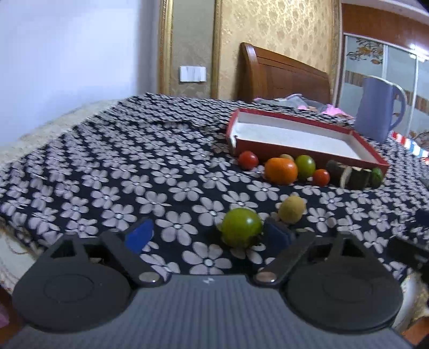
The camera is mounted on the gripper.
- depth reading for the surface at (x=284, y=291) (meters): 0.05
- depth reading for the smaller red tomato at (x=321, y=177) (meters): 0.24
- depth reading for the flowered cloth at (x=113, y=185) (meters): 0.22
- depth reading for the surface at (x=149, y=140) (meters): 0.36
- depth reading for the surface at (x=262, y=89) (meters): 1.35
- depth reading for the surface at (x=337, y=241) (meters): 0.08
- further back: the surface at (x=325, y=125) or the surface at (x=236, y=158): surface at (x=325, y=125)
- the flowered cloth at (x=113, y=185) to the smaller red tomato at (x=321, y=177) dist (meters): 0.27
